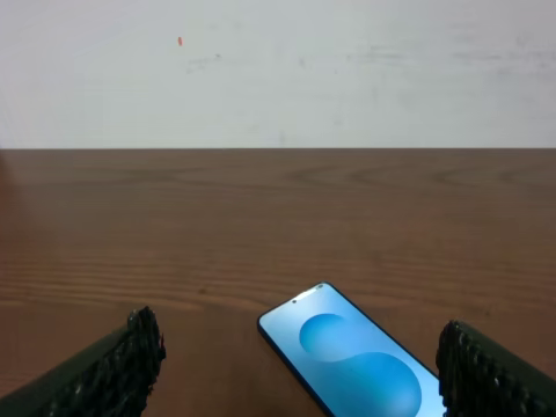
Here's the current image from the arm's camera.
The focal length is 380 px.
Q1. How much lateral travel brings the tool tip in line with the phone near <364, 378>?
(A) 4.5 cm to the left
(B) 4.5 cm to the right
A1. (B) 4.5 cm to the right

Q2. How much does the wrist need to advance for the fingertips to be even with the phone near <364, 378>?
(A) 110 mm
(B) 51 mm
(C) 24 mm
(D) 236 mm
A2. (A) 110 mm

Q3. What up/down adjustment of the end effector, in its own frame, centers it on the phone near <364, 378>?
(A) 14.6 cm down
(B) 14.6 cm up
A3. (A) 14.6 cm down

